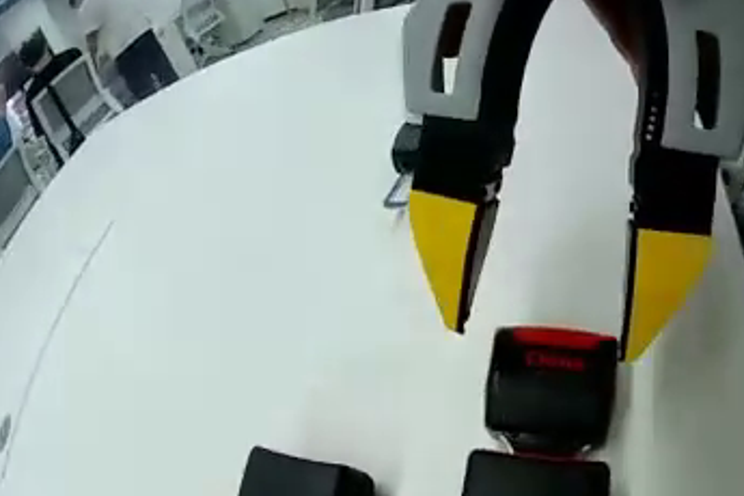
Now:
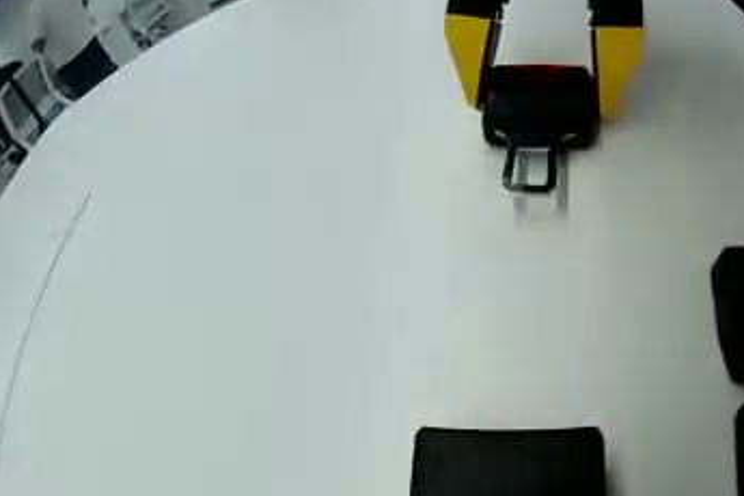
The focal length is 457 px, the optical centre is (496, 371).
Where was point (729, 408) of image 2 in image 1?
hidden
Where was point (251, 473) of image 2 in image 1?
[178, 459]
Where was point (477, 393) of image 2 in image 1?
[313, 427]
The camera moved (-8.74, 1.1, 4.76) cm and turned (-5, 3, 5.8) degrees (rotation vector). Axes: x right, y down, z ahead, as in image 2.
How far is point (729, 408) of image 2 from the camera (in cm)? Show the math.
Match in image 1: hidden, so can't triangulate
Depth by eye ≈ 13.9 cm
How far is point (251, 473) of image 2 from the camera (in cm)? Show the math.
Match in image 1: (178, 459)
Lens distortion: too large to triangulate
Depth by eye ≈ 14.7 cm
